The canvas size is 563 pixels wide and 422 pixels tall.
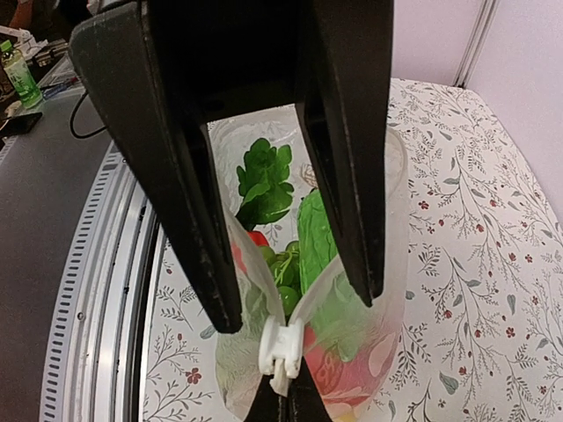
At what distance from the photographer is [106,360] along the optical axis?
0.28m

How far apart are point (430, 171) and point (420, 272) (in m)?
0.20

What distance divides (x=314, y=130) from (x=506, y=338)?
16.17 inches

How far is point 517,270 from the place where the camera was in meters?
0.36

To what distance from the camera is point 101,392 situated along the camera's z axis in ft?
0.86

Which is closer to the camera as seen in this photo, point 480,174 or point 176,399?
point 176,399

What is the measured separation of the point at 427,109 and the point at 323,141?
0.61 m

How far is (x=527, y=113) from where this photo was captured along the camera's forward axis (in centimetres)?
49.2

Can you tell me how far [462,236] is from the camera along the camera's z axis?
0.40 metres

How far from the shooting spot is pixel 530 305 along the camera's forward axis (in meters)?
0.33

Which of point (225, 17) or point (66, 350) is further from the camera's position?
point (66, 350)

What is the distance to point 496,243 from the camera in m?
0.39

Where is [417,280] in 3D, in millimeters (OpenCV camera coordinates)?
(177, 93, 359)

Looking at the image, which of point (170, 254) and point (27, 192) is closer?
point (170, 254)

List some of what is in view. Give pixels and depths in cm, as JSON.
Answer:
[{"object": "white zipper slider", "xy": [281, 345], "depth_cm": 6.2}]

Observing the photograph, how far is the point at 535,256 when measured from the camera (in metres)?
0.38

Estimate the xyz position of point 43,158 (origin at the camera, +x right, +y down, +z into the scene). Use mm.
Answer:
(-501, -105, 483)

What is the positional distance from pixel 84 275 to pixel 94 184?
0.17 m
